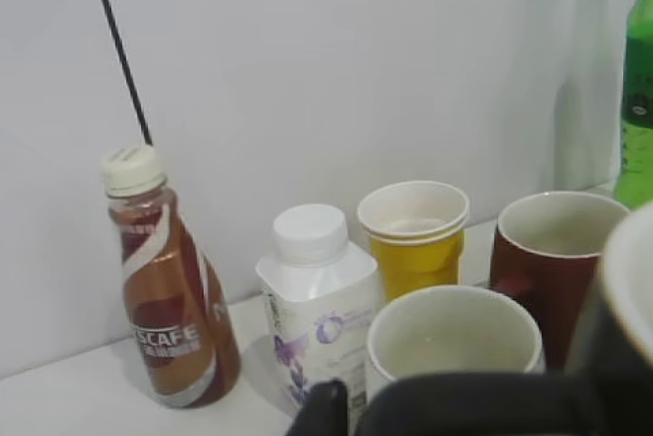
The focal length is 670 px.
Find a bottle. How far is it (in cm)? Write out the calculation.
Pixel: (174, 296)
Endpoints: (132, 148), (203, 404)
Size in pixels = sqrt((203 - 132)^2 + (404 - 148)^2) = 266 px
Real size: about 15.9 cm
Depth = focal length * real size / size in pixels = 670 * 15.9 / 266 = 40.0 cm
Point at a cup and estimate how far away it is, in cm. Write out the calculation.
Pixel: (412, 222)
Endpoints: (371, 247), (465, 223)
Size in pixels = sqrt((465 - 371)^2 + (247 - 223)^2) = 97 px
Real size: about 6.0 cm
Depth = focal length * real size / size in pixels = 670 * 6.0 / 97 = 41.4 cm
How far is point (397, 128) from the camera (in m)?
0.511
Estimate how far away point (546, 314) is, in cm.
37.8
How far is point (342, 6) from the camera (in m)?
0.453
